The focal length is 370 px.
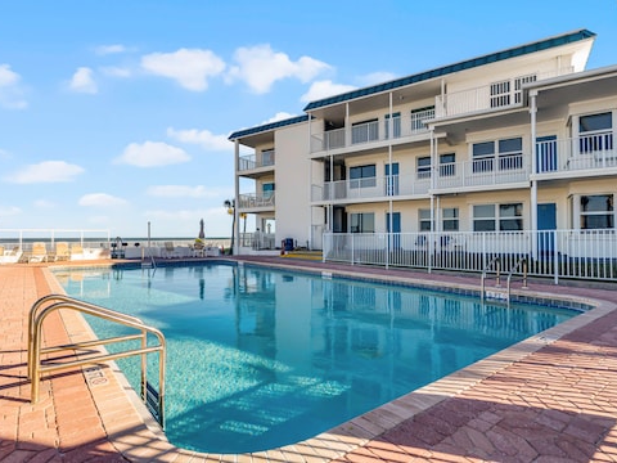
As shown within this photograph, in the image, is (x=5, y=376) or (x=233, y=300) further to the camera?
(x=233, y=300)

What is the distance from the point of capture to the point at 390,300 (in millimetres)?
10037

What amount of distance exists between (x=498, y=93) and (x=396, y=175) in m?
5.30

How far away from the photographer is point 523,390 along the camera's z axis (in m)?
3.58

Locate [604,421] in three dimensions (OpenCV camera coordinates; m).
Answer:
(2.22, 1.44, 3.04)

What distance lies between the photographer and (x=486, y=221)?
17306 millimetres

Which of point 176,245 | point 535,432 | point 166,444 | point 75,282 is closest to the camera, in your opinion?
point 166,444

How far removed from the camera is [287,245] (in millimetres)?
21921

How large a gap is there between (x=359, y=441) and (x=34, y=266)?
1775 cm

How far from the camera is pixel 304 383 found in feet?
15.6

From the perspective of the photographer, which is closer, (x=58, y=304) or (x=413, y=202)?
(x=58, y=304)

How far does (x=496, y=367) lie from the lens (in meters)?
4.24

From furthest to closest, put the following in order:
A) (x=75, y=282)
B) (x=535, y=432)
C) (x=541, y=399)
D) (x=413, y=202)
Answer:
1. (x=413, y=202)
2. (x=75, y=282)
3. (x=541, y=399)
4. (x=535, y=432)

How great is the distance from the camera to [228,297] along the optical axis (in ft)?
34.2

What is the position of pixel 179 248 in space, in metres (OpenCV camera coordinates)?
(-8.28, 1.11, 22.66)

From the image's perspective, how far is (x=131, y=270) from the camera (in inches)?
656

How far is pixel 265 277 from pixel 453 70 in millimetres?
11932

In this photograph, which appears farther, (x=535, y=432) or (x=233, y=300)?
(x=233, y=300)

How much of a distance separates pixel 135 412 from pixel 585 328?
6338 mm

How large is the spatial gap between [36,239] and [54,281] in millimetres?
13120

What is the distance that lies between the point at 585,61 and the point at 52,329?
69.1ft

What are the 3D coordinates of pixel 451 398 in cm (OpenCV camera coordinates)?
(123, 146, 336)

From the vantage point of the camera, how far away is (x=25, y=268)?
1442cm
